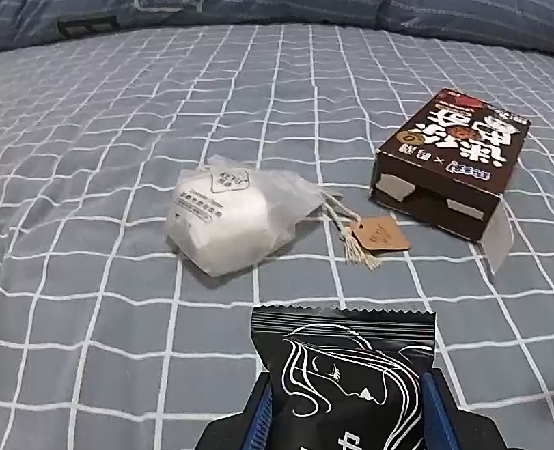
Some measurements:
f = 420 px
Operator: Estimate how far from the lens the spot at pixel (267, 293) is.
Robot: about 24.4 centimeters
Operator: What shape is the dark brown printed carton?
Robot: A rectangular box
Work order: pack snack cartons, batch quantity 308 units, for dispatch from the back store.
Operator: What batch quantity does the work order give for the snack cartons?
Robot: The work order gives a batch quantity of 308 units.
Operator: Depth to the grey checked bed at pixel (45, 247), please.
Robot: about 27.0 centimeters
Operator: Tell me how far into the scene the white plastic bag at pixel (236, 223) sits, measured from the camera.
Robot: about 25.1 centimeters
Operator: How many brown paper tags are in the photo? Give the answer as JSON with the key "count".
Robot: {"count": 1}
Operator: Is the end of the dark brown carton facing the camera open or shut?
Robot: The end facing the camera is open.
